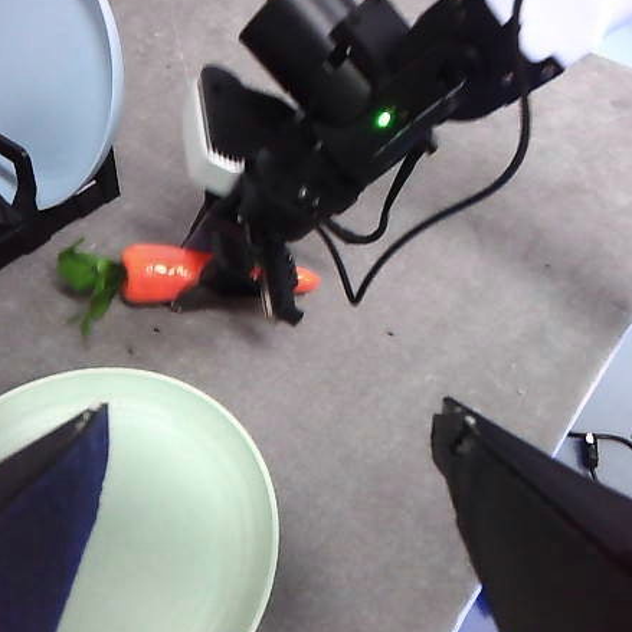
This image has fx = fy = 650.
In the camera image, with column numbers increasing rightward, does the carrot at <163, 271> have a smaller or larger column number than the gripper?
smaller
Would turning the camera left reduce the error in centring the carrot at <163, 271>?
yes
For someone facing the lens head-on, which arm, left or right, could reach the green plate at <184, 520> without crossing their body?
right
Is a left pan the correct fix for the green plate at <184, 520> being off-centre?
yes
